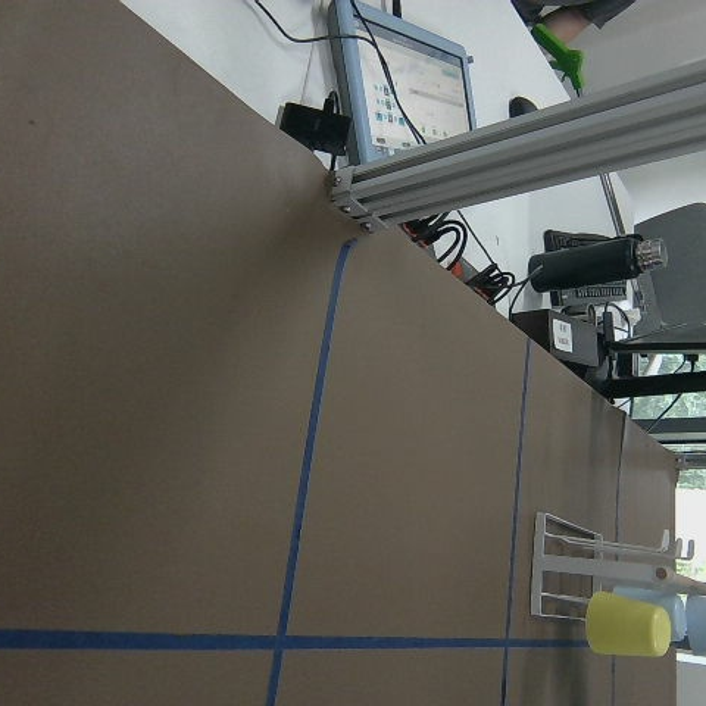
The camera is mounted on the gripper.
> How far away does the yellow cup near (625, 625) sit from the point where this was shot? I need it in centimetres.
81.8
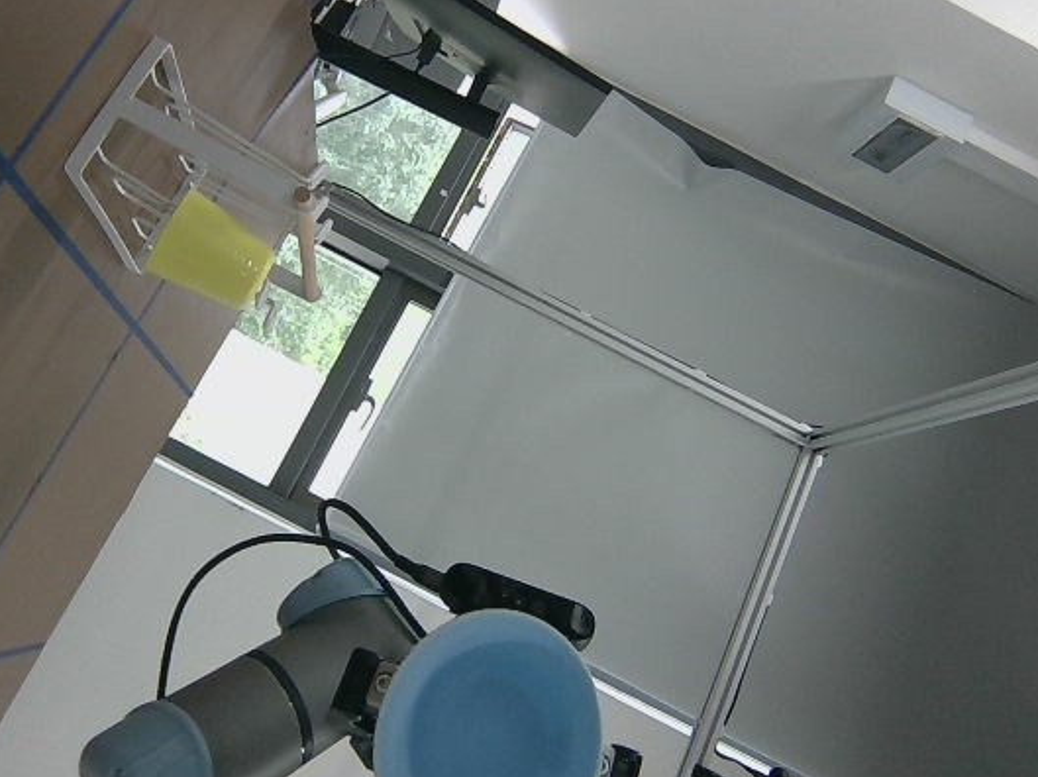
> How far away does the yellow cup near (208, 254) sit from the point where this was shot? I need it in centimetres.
70.0
